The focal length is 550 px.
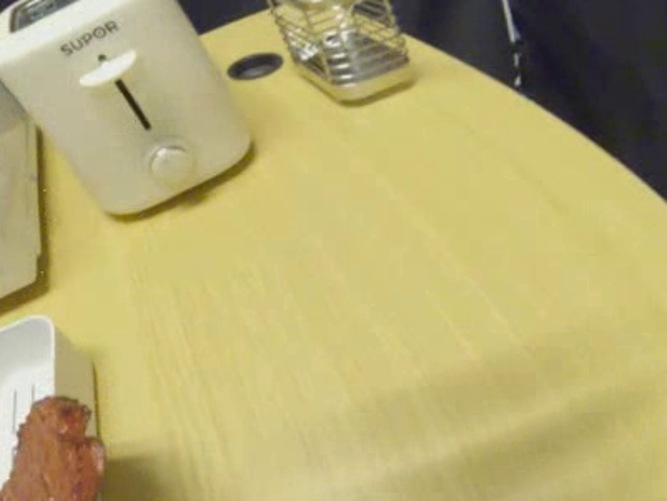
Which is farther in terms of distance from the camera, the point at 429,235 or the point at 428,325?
the point at 429,235

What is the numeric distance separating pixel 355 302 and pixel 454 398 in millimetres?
77

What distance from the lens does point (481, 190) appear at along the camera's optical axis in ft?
1.023

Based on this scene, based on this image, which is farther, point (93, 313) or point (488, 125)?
point (488, 125)

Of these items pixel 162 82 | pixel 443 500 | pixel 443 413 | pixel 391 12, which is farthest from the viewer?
pixel 391 12

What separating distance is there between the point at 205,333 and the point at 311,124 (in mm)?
204

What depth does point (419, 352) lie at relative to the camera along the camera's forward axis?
0.245m

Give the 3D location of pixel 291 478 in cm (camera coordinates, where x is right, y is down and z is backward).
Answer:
(-1.1, 10.7, -20.9)

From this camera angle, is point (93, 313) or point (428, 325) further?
point (93, 313)

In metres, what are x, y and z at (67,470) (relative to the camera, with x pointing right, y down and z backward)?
(-0.079, 0.079, -0.138)

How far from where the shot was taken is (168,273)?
12.17 inches

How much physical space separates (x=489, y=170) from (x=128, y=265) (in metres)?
0.243

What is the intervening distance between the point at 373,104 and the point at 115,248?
0.229 meters

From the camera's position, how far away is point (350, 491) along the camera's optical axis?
0.202 m

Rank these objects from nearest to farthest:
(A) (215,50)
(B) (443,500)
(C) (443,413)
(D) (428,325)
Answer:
(B) (443,500), (C) (443,413), (D) (428,325), (A) (215,50)

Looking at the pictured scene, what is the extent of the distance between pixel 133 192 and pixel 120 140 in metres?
0.045

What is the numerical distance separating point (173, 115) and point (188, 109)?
11mm

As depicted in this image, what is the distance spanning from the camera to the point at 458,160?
33.4 cm

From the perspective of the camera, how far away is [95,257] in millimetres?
333

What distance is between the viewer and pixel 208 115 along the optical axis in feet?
1.048

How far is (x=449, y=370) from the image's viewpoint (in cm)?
23.6

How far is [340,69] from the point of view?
14.70 inches

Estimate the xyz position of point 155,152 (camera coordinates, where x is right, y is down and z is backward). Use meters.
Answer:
(-0.105, -0.070, -0.312)
